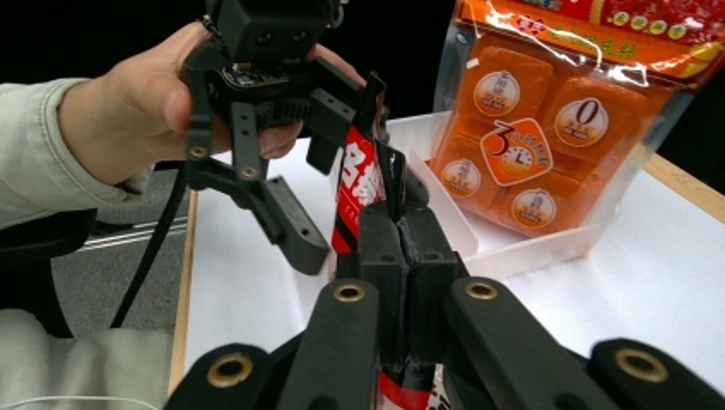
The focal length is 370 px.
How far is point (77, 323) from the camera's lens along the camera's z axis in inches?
41.37

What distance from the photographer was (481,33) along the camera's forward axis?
0.971ft

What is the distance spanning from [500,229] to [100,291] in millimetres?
1233

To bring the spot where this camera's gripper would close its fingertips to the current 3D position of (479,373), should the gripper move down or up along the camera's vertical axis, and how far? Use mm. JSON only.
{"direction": "down", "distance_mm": 20}

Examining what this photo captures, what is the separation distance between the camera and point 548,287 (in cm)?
31.0

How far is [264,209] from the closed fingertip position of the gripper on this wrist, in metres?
0.07

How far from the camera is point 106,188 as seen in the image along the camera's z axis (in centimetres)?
28.7

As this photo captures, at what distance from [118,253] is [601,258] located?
1.38m

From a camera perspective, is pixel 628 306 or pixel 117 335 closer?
pixel 628 306

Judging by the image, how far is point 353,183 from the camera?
0.424ft

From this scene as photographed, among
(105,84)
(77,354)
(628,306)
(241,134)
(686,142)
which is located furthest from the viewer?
(686,142)

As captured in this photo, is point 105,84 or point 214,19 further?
point 105,84

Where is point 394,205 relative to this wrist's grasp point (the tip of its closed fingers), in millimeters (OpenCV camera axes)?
(1, -6, -3)

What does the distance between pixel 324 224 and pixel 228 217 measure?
0.328 feet

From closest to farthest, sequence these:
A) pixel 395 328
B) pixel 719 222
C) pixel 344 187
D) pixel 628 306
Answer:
1. pixel 395 328
2. pixel 344 187
3. pixel 628 306
4. pixel 719 222

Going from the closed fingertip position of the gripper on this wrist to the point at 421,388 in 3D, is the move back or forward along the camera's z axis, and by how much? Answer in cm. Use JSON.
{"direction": "back", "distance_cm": 2.2}

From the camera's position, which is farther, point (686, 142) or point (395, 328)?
point (686, 142)

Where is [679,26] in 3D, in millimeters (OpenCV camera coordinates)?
(214, -120, 249)

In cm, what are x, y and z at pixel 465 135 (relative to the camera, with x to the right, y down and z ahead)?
(9.2, -6.1, 32.9)

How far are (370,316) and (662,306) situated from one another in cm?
34.0

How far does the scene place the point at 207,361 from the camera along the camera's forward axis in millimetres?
55

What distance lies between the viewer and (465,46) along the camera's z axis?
307 mm

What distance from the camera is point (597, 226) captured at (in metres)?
0.29

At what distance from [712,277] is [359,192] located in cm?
36.0

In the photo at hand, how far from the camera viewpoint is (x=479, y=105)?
1.030 feet

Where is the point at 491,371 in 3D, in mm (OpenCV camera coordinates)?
(19, 24, 54)
